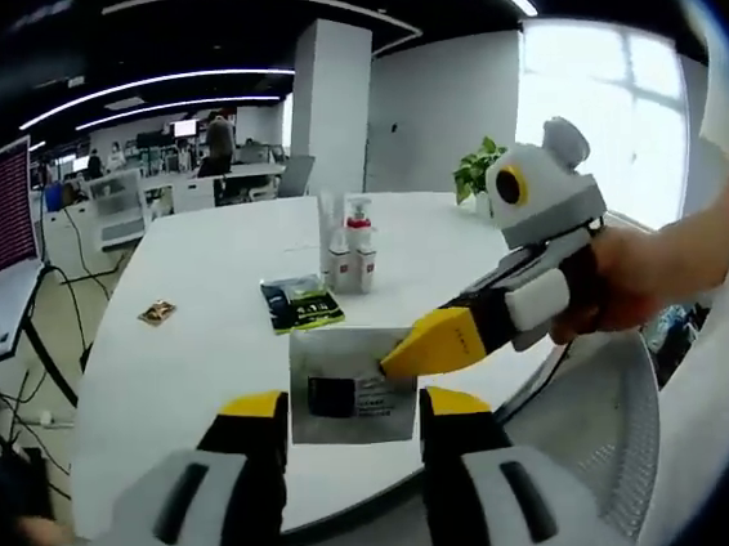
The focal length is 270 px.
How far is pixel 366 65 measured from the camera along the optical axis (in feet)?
8.166

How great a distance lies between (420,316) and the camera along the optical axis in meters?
0.455

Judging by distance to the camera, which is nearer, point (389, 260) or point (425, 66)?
point (389, 260)

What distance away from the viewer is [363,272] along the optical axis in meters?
0.482

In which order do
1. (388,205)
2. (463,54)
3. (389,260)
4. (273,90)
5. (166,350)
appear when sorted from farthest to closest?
(273,90) → (463,54) → (388,205) → (389,260) → (166,350)

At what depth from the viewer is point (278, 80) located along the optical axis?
4.456m

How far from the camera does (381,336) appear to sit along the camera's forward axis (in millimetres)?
129

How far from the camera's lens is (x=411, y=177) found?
325.1 centimetres

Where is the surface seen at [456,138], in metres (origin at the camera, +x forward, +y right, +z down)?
(2.589, 1.017, -1.460)

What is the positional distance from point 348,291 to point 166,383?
342 millimetres

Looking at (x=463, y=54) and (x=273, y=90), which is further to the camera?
(x=273, y=90)

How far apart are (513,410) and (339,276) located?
13.87 inches

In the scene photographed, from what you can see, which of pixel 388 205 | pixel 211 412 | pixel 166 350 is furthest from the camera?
pixel 388 205

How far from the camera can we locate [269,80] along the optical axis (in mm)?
4378

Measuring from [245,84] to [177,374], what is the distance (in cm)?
606.7

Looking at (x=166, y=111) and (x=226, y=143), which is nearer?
(x=226, y=143)

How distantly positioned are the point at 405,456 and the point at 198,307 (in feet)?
1.323

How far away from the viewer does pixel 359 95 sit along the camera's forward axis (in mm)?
2653

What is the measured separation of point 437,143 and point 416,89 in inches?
32.48

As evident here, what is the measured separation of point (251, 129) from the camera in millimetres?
4724

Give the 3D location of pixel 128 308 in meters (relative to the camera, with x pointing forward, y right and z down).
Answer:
(0.372, -0.453, 0.071)

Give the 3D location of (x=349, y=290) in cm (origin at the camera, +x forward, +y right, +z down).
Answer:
(49.4, -2.7, 3.2)

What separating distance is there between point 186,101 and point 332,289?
6.009 meters
